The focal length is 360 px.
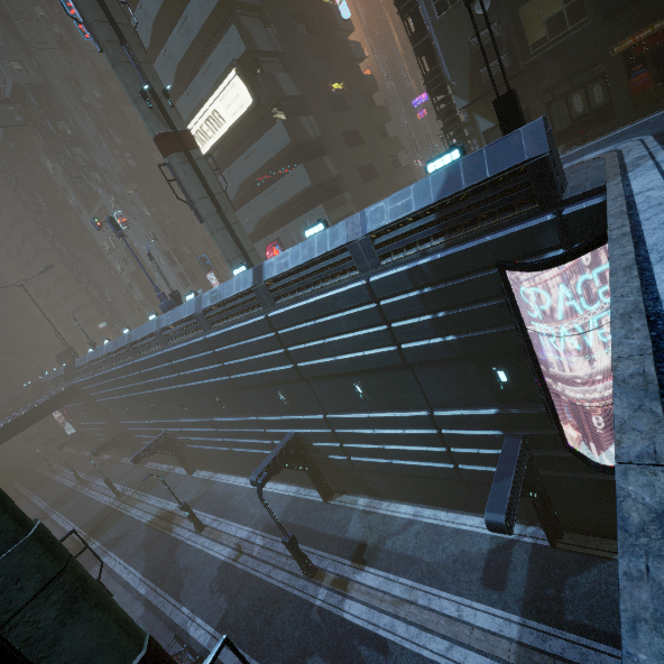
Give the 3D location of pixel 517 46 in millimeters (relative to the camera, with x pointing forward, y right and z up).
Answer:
(16679, 8569, 13180)

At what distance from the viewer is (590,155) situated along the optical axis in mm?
12713

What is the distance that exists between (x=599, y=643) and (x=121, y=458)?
173 ft

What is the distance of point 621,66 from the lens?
1568 cm

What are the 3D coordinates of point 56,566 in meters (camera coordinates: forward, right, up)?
(4.65, -3.59, -3.06)

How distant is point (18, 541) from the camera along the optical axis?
14.7ft

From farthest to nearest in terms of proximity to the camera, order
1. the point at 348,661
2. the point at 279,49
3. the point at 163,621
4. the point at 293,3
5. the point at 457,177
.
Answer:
the point at 293,3, the point at 279,49, the point at 163,621, the point at 348,661, the point at 457,177

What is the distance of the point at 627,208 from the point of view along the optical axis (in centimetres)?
643

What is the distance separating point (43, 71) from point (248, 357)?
1752 inches

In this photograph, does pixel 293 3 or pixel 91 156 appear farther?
pixel 91 156

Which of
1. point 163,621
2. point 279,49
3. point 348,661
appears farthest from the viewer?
point 279,49

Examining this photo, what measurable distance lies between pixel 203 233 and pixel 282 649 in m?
46.4

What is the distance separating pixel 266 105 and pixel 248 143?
12.4 ft

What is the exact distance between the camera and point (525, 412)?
12.1 meters

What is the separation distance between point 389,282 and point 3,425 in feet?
148

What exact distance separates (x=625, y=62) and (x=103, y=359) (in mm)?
41123

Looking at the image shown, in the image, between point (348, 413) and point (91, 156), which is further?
point (91, 156)

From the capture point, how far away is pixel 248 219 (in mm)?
30284

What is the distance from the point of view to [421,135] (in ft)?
167

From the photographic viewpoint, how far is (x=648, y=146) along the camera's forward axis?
9752 millimetres

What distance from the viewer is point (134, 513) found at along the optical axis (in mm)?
32235

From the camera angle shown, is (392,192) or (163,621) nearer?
(163,621)

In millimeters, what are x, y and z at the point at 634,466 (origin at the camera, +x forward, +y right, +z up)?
(2260, 1894, -841)
